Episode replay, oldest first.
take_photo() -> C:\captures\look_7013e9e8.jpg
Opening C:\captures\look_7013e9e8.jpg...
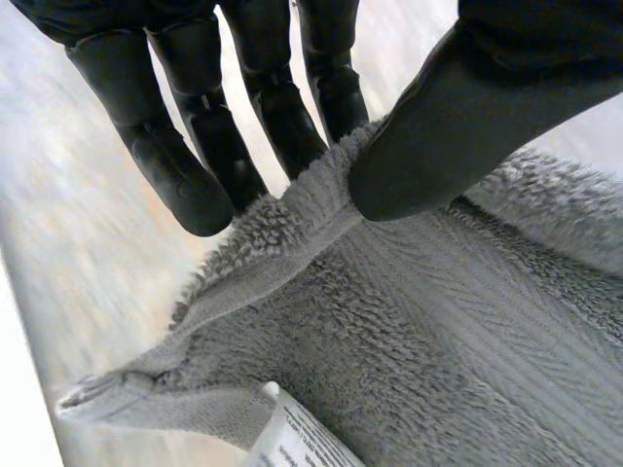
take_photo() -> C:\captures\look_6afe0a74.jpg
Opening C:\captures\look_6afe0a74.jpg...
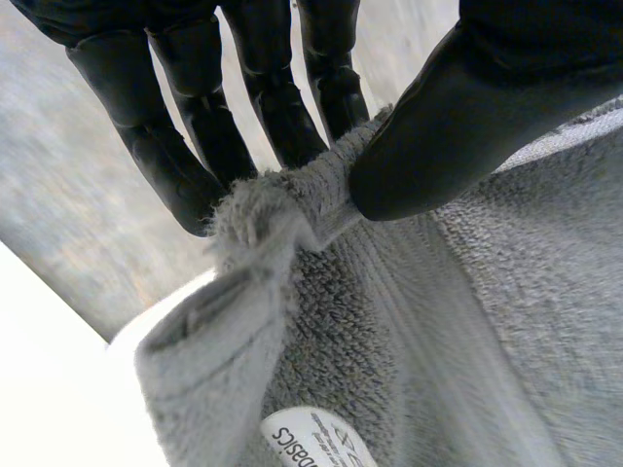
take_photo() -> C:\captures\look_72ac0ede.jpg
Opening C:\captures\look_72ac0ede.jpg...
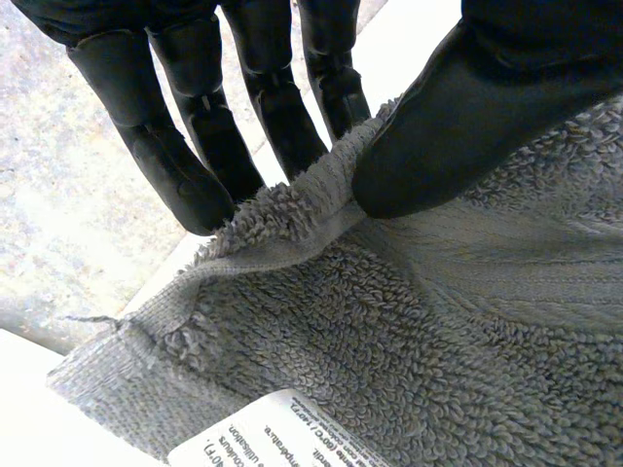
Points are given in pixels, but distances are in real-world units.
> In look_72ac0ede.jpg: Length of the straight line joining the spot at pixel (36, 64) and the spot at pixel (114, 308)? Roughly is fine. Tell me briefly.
31 centimeters
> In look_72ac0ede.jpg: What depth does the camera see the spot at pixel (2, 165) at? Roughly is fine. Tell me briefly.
About 43 centimeters from the camera.
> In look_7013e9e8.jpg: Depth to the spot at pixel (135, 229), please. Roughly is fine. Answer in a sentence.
It's about 56 centimeters away.
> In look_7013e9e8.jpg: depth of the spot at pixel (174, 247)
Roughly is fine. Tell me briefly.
Depth: 56 centimeters.
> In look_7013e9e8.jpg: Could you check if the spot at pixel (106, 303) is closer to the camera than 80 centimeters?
yes
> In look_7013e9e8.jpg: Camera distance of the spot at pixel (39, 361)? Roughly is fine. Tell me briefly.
52 centimeters, roughly.
